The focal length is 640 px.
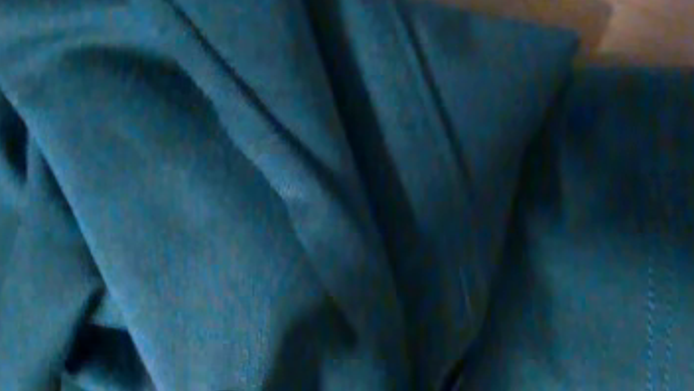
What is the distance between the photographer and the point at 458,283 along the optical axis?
0.11m

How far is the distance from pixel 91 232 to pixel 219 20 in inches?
1.79

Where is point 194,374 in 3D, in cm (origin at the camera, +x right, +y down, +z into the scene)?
(-2.7, 3.1, 11.1)

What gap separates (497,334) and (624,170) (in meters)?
0.04

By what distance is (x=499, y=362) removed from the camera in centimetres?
12.5

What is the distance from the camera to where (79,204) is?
11.7cm

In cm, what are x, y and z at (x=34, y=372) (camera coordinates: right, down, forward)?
(-6.7, 3.8, 13.3)

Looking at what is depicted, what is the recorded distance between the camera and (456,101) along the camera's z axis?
0.11 metres

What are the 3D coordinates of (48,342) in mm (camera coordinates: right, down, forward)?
(-62, 31, 130)

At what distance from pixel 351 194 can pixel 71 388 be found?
0.304 ft

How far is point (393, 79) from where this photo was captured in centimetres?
11.0

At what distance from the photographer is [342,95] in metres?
0.11

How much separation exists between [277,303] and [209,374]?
1.8 cm

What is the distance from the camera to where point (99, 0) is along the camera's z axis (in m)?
0.11

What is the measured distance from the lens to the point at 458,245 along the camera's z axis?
11.1 centimetres

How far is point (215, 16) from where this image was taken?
0.344ft

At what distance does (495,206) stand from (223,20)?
56 millimetres
